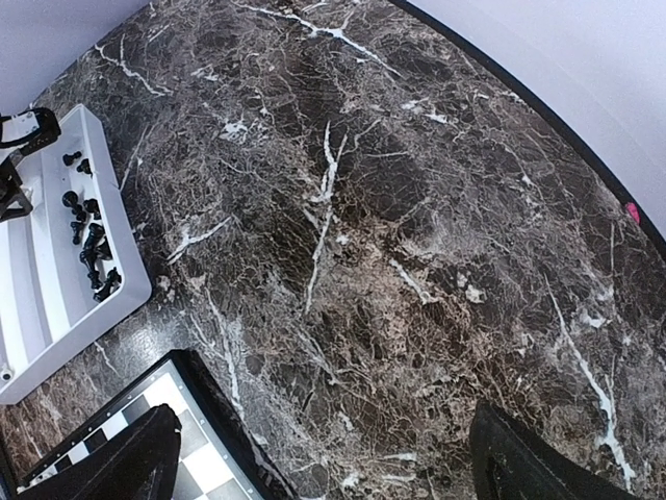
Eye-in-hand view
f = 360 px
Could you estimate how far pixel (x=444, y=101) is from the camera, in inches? Its depth is about 11.7 inches.
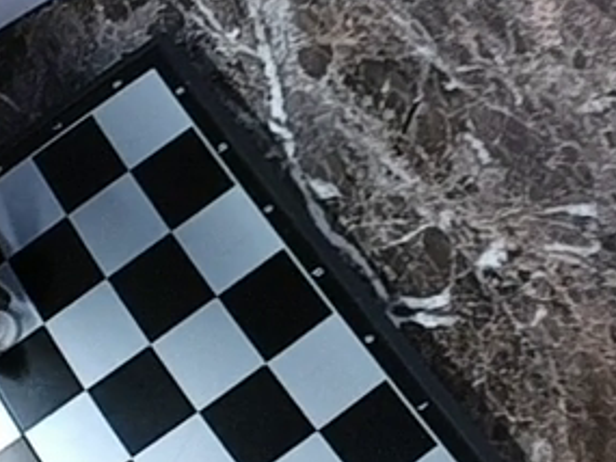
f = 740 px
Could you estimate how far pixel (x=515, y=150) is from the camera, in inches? Its depth is about 12.1 inches.
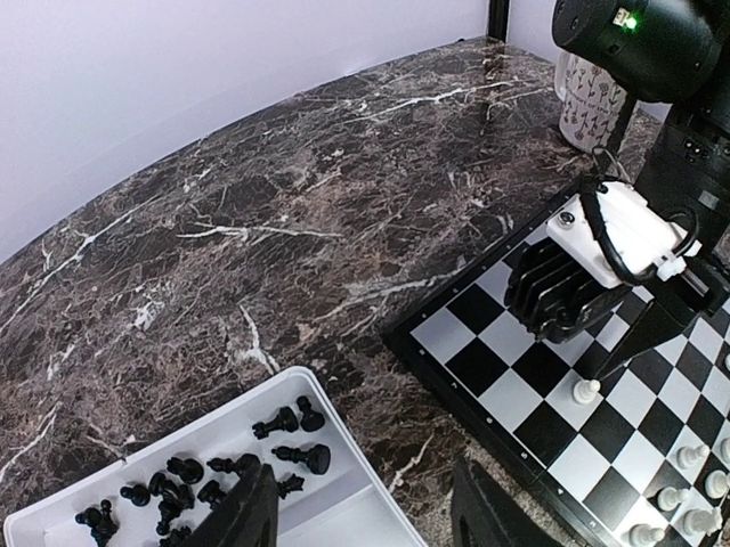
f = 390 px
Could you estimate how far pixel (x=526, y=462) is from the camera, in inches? Its depth is about 7.9 inches.
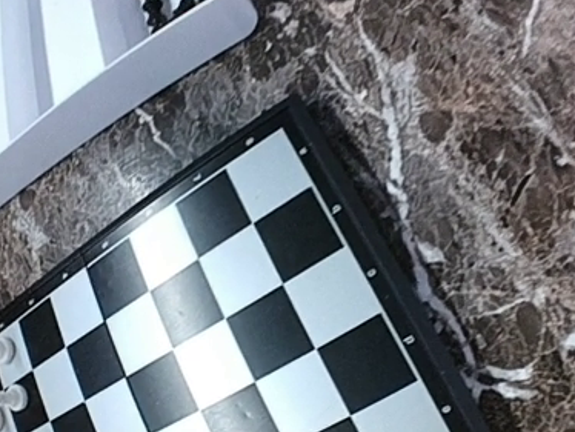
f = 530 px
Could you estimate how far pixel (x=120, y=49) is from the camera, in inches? Its depth is about 11.2 inches.
